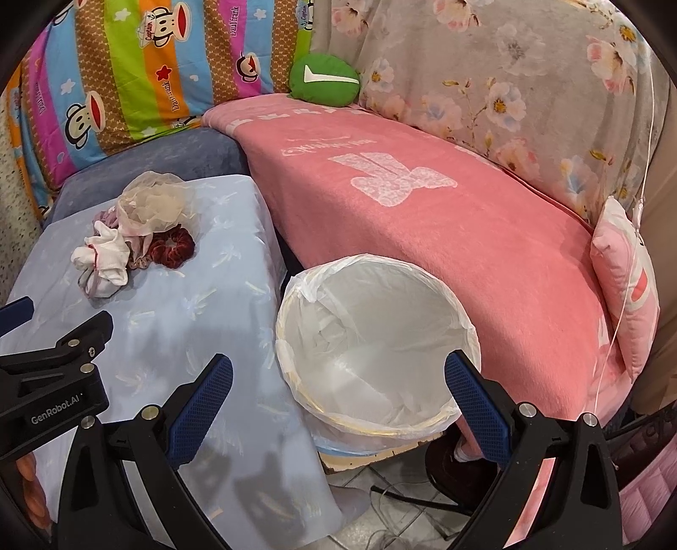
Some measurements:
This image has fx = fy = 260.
1. How far is the spot at pixel (362, 357) from where the picture was taken? Use metres. Tell me briefly.
Looks like 0.493 metres.
2. Of the pink sofa cover at (423, 220) and the spot at pixel (499, 282), which has the smaller depth? Tell me briefly.
It's the spot at pixel (499, 282).
3. Depth to the trash bin at (377, 347), please. Use metres. Tell me briefly.
Somewhere near 0.478 metres.
4. Depth reading at the spot at pixel (524, 117)? Use metres. Tell me briefly.
Around 0.556 metres.
